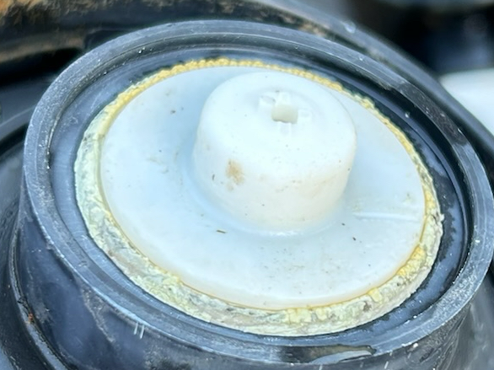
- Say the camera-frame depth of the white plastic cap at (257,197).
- 28.4 centimetres
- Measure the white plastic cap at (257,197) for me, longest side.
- 6.0 centimetres
